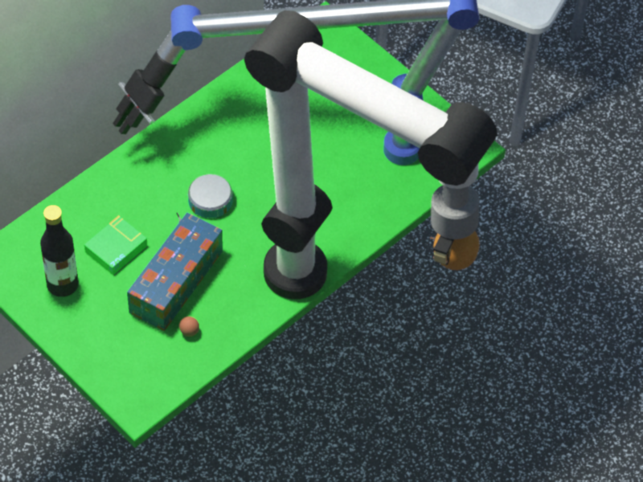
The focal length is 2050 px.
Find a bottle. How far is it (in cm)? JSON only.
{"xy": [58, 255], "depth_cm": 366.5}
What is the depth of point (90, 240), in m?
3.82
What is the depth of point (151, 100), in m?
3.80
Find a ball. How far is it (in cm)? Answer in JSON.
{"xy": [189, 326], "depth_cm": 371.1}
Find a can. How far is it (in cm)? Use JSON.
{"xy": [210, 196], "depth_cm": 387.2}
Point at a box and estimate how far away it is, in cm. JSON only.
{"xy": [116, 245], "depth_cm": 381.4}
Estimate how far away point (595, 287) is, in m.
4.83
